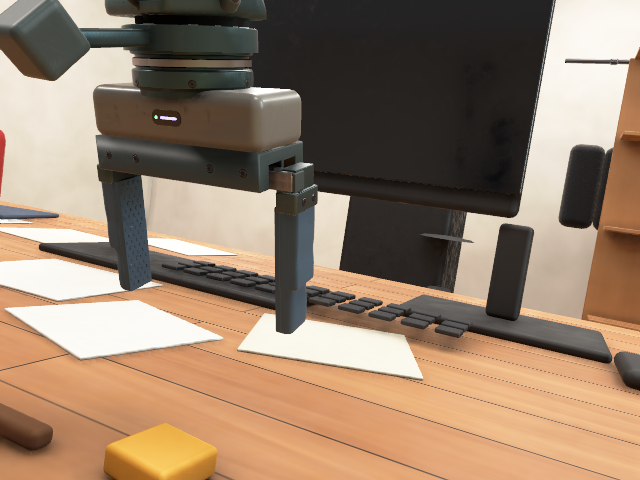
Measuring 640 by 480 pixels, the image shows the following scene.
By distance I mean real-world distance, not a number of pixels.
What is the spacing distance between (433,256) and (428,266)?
55 millimetres

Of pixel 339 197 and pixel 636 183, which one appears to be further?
pixel 339 197

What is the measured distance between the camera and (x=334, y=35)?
3.496 feet

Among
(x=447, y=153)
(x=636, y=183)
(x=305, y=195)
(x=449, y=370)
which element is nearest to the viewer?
(x=305, y=195)

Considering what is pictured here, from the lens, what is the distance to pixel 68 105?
159.81 inches

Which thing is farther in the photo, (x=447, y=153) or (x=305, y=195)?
(x=447, y=153)

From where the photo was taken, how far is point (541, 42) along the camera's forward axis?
35.50 inches

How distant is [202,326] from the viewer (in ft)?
2.257

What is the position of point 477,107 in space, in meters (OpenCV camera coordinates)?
(0.290, -0.244, 0.947)

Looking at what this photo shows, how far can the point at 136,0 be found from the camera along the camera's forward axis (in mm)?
239

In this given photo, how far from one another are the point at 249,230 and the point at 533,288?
236.1 centimetres

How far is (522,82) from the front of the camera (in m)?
0.915

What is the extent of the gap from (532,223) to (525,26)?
2.912m

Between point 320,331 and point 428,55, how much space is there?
1.907 feet

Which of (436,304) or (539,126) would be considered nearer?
(436,304)

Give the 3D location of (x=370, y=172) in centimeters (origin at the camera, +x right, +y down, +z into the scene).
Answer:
(10.1, -13.6, 103.5)

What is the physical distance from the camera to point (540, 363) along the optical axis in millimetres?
756

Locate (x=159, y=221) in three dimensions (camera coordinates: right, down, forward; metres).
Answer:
(-1.553, -0.179, 4.983)

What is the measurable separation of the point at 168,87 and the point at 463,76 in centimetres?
81.6

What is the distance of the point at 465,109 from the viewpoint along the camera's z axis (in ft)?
3.138

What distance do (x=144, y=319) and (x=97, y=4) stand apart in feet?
14.131

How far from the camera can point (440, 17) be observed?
0.975m

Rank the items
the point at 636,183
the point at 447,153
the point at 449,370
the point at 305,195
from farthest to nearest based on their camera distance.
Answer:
1. the point at 636,183
2. the point at 447,153
3. the point at 449,370
4. the point at 305,195
